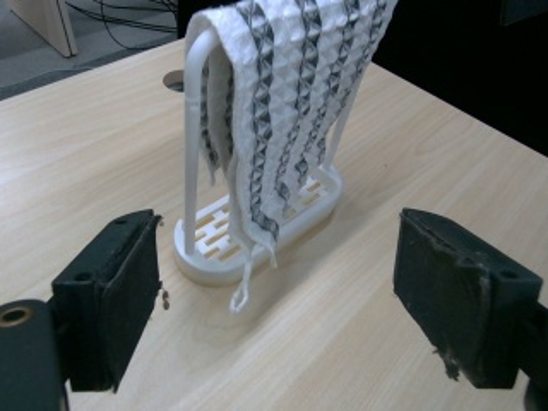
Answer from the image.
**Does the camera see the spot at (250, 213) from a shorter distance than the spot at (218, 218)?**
yes

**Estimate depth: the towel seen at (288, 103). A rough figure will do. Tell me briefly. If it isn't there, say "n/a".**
Depth: 20 centimetres.

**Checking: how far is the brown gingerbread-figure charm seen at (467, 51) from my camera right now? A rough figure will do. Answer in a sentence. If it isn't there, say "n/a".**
n/a

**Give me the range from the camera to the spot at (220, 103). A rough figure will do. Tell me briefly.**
Maybe 18 centimetres.

